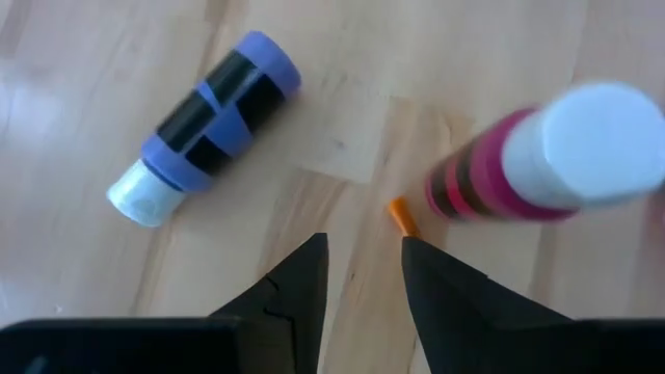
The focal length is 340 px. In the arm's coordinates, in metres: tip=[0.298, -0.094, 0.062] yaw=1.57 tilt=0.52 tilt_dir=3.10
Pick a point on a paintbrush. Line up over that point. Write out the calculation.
Paintbrush: at (403, 216)
Where the gripper would land: (354, 248)
Offset right in the image ≈ 0.024 m
Offset up in the image ≈ 0.015 m
Image right, in the arm's axes = (cos(yaw), sin(yaw)) = (cos(1.57), sin(1.57)) = (0.001, 1.000)
Image up, in the arm's axes = (-sin(yaw), cos(yaw)) = (-1.000, 0.001)
Move = offset right × image right + offset up × image up = 0.024 × (0.001, 1.000) + 0.015 × (-1.000, 0.001) = (-0.015, 0.024) m
Target = tip + move = (0.298, -0.094) + (-0.015, 0.024) = (0.283, -0.070) m
Length of the move = √((-0.015)² + 0.024²) = 0.028 m
Lined up already (within 0.02 m)? 0.028 ≥ 0.02, so no
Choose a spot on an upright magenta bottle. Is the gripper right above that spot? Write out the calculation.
Upright magenta bottle: at (552, 156)
Where the gripper would land: (354, 248)
Offset right in the image ≈ 0.035 m
Offset up in the image ≈ 0.019 m
Image right, in the arm's axes = (cos(yaw), sin(yaw)) = (cos(1.57), sin(1.57)) = (0.001, 1.000)
Image up, in the arm's axes = (-sin(yaw), cos(yaw)) = (-1.000, 0.001)
Move = offset right × image right + offset up × image up = 0.035 × (0.001, 1.000) + 0.019 × (-1.000, 0.001) = (-0.019, 0.035) m
Target = tip + move = (0.298, -0.094) + (-0.019, 0.035) = (0.279, -0.059) m
Length of the move = √((-0.019)² + 0.035²) = 0.040 m
Lined up (within 0.02 m)? 0.040 ≥ 0.02, so no
